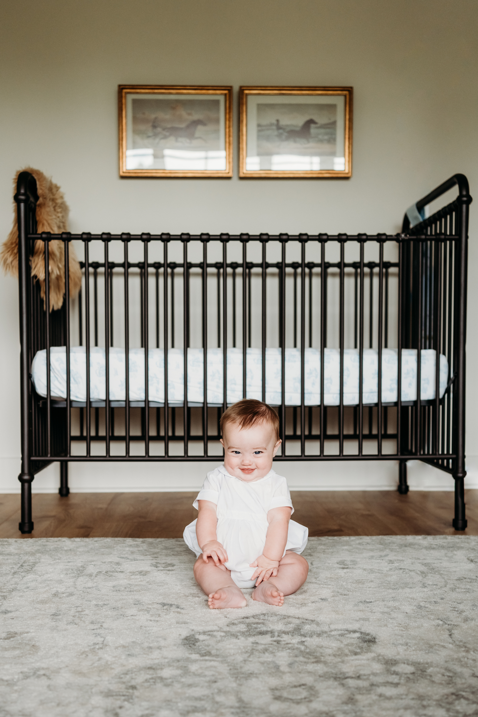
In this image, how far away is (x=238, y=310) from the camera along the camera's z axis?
228 centimetres

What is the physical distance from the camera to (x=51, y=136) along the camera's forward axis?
2.23 m

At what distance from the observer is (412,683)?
2.43ft

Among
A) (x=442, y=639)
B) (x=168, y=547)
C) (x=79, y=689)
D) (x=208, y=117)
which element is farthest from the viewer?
(x=208, y=117)

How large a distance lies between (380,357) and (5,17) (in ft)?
6.53

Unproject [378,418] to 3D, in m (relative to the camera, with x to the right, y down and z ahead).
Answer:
(0.43, 0.19, 1.74)

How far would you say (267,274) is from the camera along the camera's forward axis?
7.79 ft

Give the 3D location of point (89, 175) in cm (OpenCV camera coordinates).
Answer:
(-60, -73, 223)

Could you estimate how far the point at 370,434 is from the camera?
88.5 inches

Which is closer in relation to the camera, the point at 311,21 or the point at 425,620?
the point at 425,620

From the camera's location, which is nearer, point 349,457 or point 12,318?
point 349,457

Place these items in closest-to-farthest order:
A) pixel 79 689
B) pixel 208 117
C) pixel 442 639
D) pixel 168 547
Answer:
1. pixel 79 689
2. pixel 442 639
3. pixel 168 547
4. pixel 208 117

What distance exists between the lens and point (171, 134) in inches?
87.6

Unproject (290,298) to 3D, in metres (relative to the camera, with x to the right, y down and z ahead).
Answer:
(0.21, -0.25, 2.33)

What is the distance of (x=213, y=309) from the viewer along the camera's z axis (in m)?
2.29

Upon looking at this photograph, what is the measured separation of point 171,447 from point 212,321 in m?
0.54

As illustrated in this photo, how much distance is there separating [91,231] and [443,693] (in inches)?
78.5

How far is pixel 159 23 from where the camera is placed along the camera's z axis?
2.22 metres

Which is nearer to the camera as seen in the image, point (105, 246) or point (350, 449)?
point (105, 246)

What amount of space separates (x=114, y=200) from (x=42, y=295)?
25.4 inches

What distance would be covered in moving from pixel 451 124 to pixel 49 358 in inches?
72.3

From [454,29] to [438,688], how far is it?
7.91 feet

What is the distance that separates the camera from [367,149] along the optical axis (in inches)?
89.4
